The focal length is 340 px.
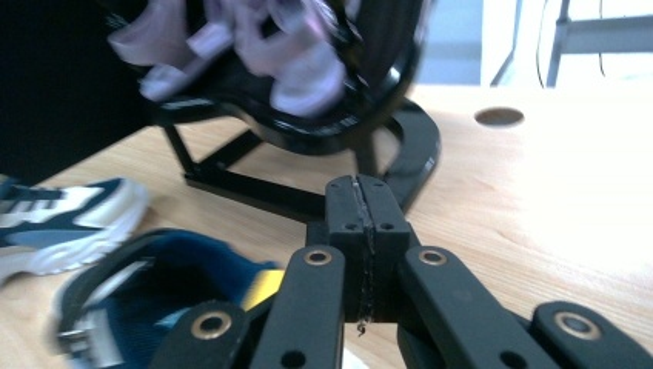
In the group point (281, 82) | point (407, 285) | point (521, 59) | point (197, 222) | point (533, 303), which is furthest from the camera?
point (521, 59)

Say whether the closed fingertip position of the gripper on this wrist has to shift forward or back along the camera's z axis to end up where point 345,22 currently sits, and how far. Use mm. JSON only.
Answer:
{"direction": "forward", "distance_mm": 63}

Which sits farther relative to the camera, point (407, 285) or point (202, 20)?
point (202, 20)

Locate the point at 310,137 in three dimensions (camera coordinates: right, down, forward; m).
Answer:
(-0.010, -0.029, 0.211)

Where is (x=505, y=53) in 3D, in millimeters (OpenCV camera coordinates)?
(1030, -749, 1900)

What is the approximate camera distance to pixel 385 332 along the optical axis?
0.200m

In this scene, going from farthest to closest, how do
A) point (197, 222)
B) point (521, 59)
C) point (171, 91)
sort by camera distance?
point (521, 59) > point (197, 222) > point (171, 91)

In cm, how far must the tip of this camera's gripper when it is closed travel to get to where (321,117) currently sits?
11.4

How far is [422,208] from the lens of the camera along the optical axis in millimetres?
281

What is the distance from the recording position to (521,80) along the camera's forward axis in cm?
176.7

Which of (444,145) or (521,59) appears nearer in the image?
(444,145)

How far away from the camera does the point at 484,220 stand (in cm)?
25.6

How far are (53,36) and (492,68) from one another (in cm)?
177.9

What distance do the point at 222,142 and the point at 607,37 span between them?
61.91 inches

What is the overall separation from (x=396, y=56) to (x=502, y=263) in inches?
6.08

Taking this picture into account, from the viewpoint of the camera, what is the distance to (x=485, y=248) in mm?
235

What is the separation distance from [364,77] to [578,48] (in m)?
1.609

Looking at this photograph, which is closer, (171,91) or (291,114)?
(291,114)

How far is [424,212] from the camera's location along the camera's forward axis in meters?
0.277

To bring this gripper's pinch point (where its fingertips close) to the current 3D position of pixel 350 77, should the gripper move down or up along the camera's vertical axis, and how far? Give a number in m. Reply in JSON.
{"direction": "up", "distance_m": 0.068}

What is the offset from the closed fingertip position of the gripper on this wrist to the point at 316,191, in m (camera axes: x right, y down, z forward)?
(-0.018, 0.001, 0.221)

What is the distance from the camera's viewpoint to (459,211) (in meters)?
0.270

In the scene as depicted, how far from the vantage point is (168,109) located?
0.985 ft

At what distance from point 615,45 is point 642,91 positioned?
4.280 ft

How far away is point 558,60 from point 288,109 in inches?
63.80

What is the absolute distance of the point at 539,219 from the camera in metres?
0.246

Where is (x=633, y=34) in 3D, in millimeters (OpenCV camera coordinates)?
(1156, -561, 1252)
